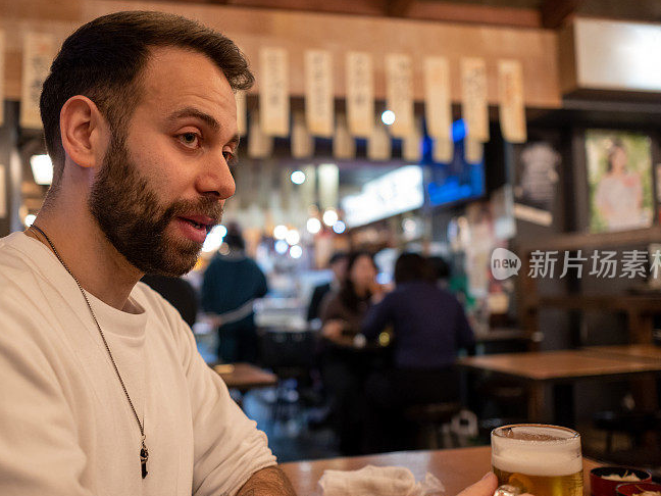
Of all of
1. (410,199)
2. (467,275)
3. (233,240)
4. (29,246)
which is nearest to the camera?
(29,246)

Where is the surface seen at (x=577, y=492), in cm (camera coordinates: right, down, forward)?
(33, 33, 80)

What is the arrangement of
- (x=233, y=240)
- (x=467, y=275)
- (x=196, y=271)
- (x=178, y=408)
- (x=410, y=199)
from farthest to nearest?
(x=196, y=271) > (x=410, y=199) > (x=467, y=275) > (x=233, y=240) > (x=178, y=408)

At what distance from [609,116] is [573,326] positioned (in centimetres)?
186

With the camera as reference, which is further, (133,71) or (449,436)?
(449,436)

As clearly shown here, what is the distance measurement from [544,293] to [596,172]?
1295 mm

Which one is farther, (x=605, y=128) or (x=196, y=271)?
(x=196, y=271)

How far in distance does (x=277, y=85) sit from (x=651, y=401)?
308 centimetres

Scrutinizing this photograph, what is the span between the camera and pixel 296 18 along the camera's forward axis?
4.28 metres

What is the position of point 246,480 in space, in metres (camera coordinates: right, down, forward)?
(-0.18, 0.49, 1.23)

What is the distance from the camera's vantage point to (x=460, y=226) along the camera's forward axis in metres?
6.83

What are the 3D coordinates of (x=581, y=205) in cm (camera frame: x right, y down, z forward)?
(228, -38, 549)

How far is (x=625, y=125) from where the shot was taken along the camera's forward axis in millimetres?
5471

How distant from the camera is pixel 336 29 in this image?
4353 millimetres

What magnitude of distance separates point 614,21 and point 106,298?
4.62 m

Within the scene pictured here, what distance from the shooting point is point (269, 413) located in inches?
263

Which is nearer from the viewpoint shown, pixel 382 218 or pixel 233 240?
pixel 233 240

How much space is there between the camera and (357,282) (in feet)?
16.8

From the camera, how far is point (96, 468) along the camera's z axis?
888 mm

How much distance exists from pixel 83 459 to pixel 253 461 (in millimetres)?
575

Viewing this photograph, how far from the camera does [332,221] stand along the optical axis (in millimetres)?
10273

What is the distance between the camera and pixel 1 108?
3553 millimetres

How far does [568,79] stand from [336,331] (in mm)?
2631
